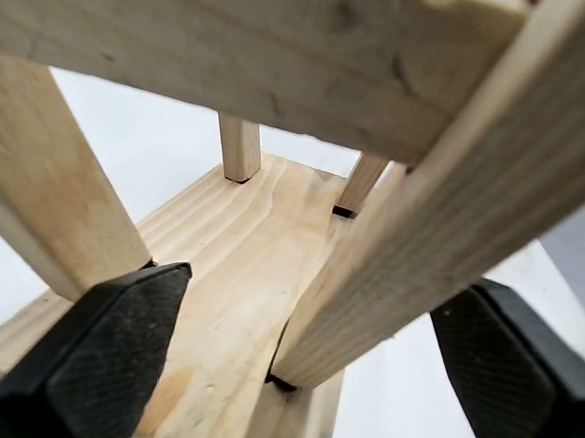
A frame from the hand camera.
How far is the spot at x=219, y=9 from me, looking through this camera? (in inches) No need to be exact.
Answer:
2 inches.
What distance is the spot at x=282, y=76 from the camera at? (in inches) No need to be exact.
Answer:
It's roughly 2 inches from the lens.
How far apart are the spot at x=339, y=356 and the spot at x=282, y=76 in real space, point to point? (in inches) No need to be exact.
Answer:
The distance is about 3 inches.
